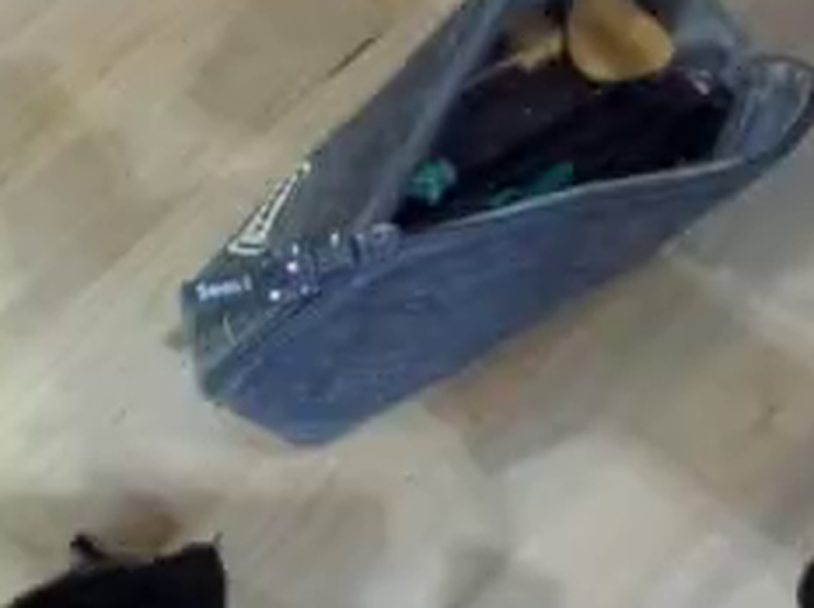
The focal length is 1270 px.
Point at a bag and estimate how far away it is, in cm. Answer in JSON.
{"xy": [351, 309], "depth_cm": 40.4}
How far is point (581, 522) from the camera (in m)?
0.479
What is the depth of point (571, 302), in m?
0.488
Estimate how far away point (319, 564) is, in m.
0.469
